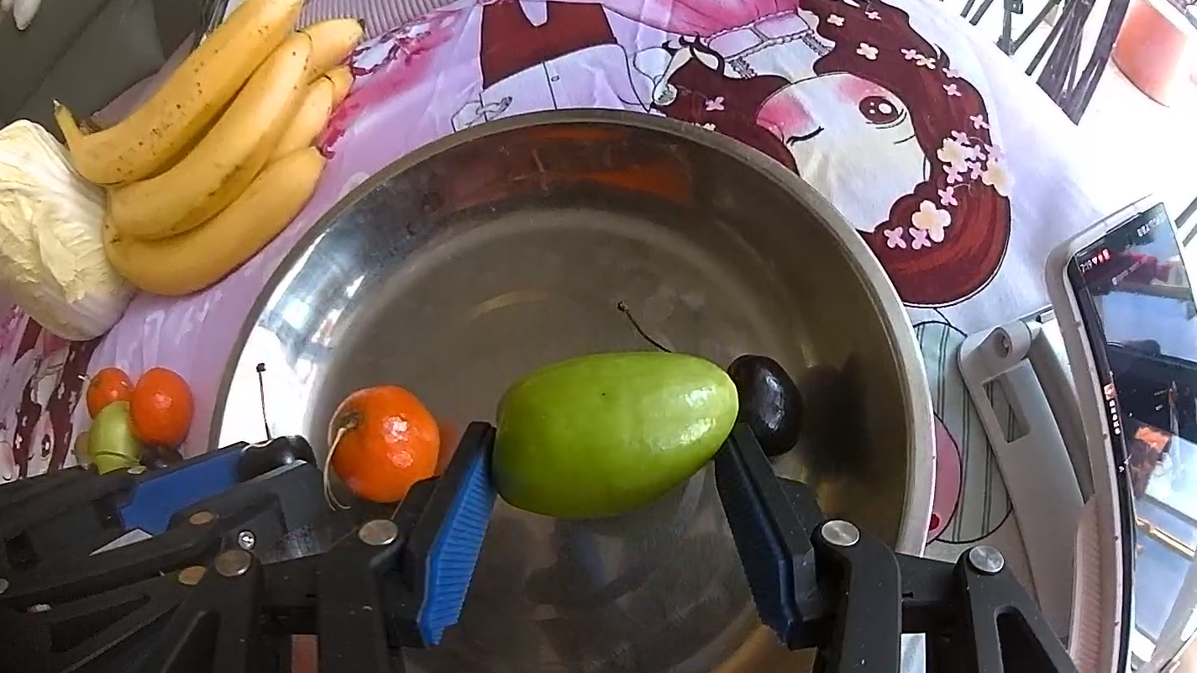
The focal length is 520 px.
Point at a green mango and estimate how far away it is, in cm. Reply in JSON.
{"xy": [600, 434], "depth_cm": 10.3}
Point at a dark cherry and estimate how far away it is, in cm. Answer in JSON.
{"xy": [768, 393], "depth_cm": 13.6}
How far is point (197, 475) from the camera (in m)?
0.119
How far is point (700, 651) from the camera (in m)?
0.121
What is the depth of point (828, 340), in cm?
14.9
